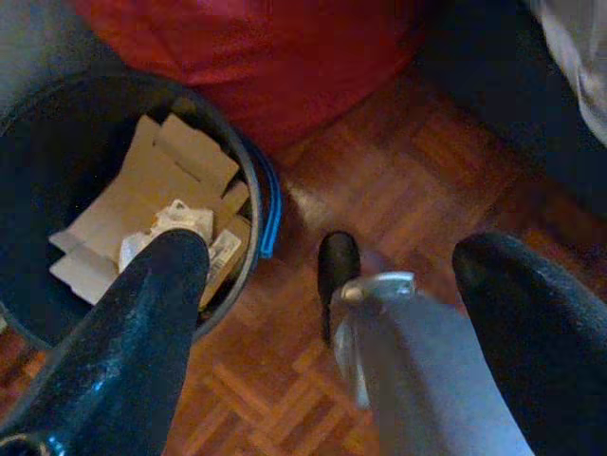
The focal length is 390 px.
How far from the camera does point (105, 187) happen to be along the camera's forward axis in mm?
495

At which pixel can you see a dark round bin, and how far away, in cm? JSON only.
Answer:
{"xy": [248, 181], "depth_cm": 36.1}

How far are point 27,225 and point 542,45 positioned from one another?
0.606 meters

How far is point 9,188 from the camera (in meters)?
0.406

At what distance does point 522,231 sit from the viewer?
61.2cm

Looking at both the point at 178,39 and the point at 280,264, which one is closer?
the point at 178,39

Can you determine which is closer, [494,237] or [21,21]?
[494,237]

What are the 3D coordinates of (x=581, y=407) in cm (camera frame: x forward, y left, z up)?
(6.0, -4.5, -2.9)

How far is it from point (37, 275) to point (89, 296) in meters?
0.058

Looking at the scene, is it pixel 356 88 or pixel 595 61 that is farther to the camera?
pixel 356 88

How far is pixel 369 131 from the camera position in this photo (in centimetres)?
62.6

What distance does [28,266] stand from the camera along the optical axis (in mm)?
415

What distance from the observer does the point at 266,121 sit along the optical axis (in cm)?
49.3

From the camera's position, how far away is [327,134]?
629 millimetres

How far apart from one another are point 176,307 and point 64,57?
419mm

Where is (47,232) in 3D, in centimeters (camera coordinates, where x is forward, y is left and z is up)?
(44.7, 30.3, -0.5)

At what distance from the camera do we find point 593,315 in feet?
0.207

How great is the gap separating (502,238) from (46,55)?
446 millimetres
